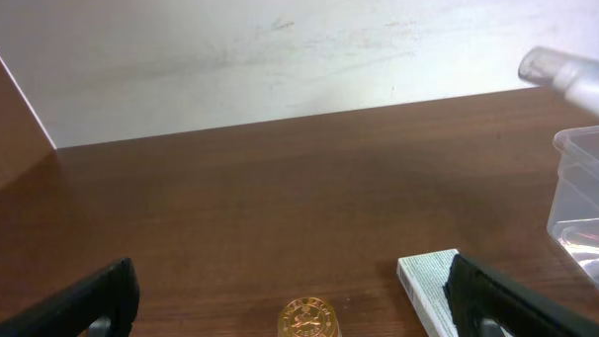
[INFO] the white lotion bottle at <576, 75> z distance from camera: 233 mm
[INFO] TCP lateral offset to the white lotion bottle at <576, 75>: right 206 mm
[INFO] the gold-topped jar at <306, 316> side-to-side offset from the jaws: right 8 mm
[INFO] the gold-topped jar at <306, 316> forward offset from fingertips along the tool axis: 71 mm
